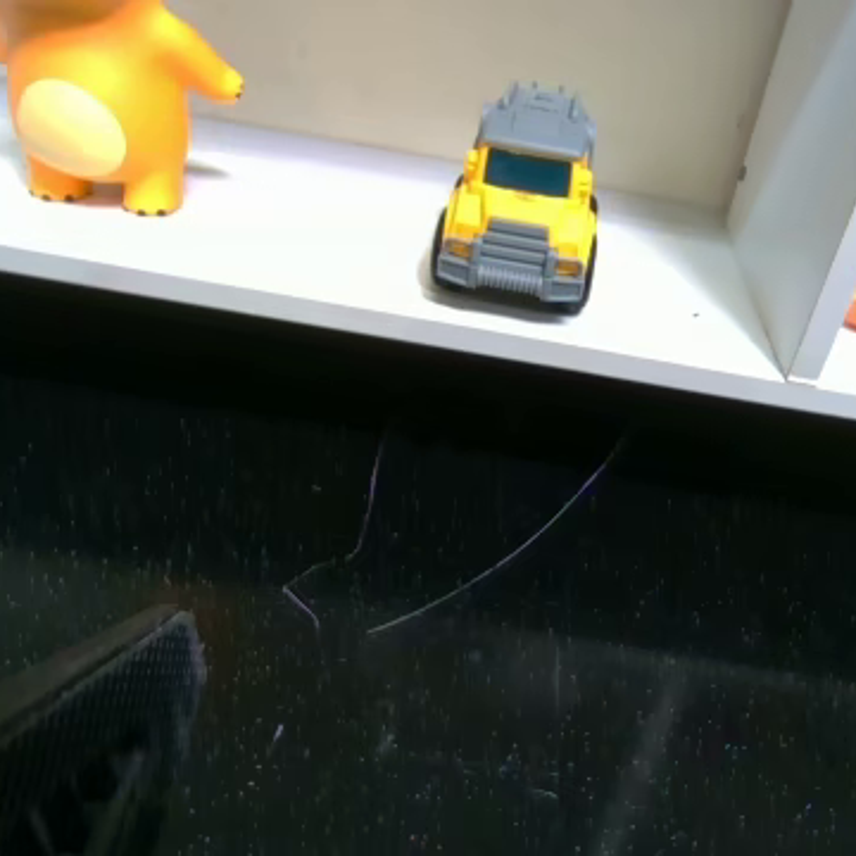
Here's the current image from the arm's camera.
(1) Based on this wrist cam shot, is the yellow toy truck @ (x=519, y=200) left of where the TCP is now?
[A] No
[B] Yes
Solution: [B] Yes
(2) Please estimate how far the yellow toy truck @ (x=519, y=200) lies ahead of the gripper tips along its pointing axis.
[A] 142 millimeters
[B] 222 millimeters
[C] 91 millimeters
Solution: [B] 222 millimeters
